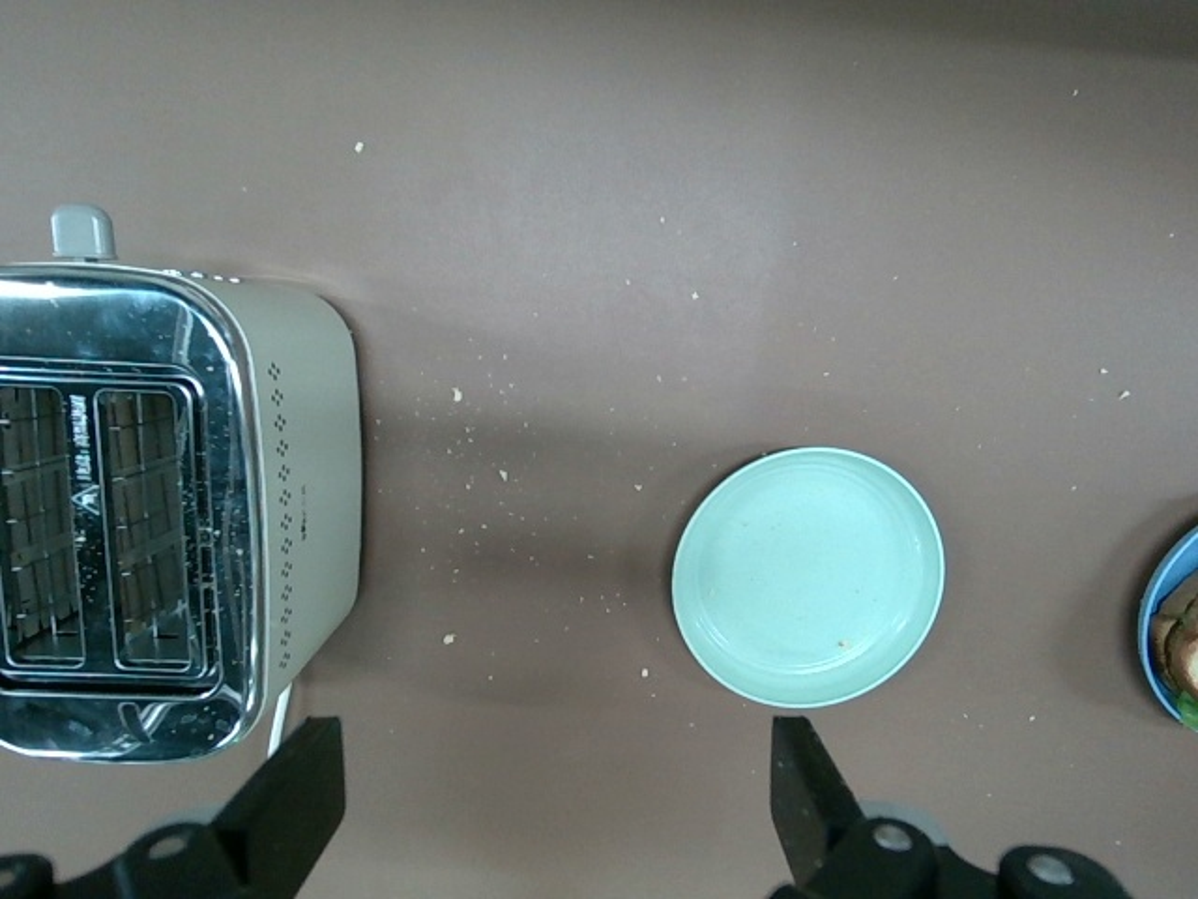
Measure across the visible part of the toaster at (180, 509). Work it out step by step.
Real size ≈ 24.4 cm
Edge pixels: (180, 272), (180, 759)
Apparent size = 759 − 272 = 487 px
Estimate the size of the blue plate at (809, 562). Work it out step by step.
Real size ≈ 20.0 cm
Edge pixels: (711, 674), (905, 481)
Apparent size = √((905 − 711)² + (674 − 481)²) = 274 px
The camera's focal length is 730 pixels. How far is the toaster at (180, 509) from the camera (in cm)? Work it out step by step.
Depth = focal length × real size ÷ apparent size = 730 × 24.4 ÷ 487 = 36.6 cm
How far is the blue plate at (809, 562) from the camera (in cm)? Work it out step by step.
Depth = focal length × real size ÷ apparent size = 730 × 20.0 ÷ 274 = 53.3 cm
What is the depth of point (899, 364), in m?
0.518
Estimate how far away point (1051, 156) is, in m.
0.493
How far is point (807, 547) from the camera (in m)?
0.538
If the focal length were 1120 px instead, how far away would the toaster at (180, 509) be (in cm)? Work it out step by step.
Depth = focal length × real size ÷ apparent size = 1120 × 24.4 ÷ 487 = 56.1 cm
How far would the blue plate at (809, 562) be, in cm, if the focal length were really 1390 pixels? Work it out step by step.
Depth = focal length × real size ÷ apparent size = 1390 × 20.0 ÷ 274 = 101.5 cm
